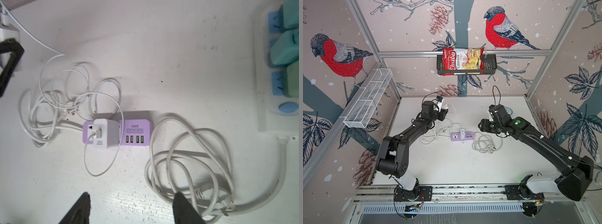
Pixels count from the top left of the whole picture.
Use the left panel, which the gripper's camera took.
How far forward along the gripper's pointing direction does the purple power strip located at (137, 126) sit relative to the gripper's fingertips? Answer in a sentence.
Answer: Ignoring sideways offset, the purple power strip located at (137, 126) is ahead of the fingertips along the gripper's pointing direction by 18 cm.
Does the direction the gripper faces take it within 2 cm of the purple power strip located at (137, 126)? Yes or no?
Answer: No
